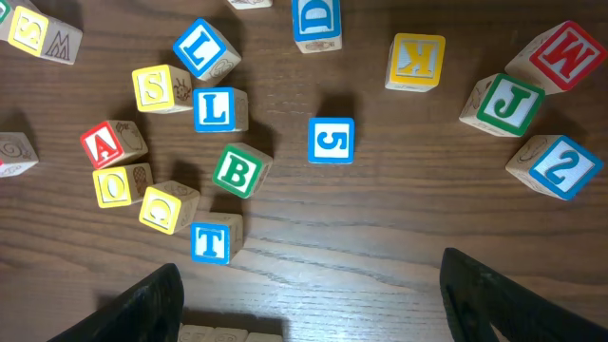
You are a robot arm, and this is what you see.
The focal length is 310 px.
- Does a rightward nudge carry the blue-rimmed cube at pixel x=554, y=165 away from the centre or toward the centre of the image?
- away from the centre
- If the gripper moved right, as seen from its wrist camera, would that carry it toward the blue-rimmed cube at pixel x=554, y=165?
- yes
